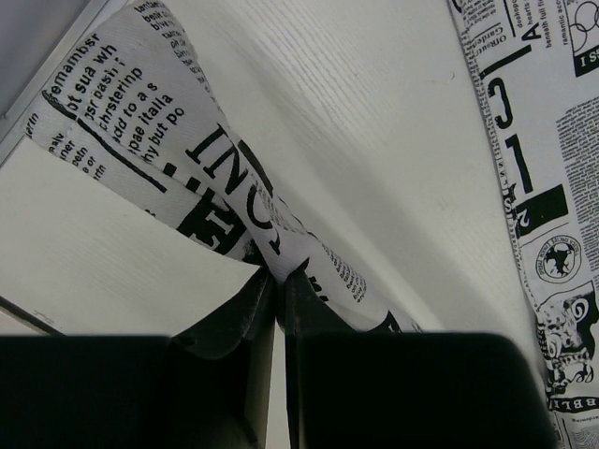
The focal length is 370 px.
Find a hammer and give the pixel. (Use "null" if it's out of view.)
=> null
What's the spatial distance between the spot at pixel (37, 113) and the cloth at (235, 179)? Report lengths in meters. Round it. Reply in plain English. (Use "null" if it's out of view.)
=> A straight line from the spot at pixel (37, 113) to the cloth at (235, 179) would be 0.06 meters long.
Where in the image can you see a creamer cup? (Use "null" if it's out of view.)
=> null
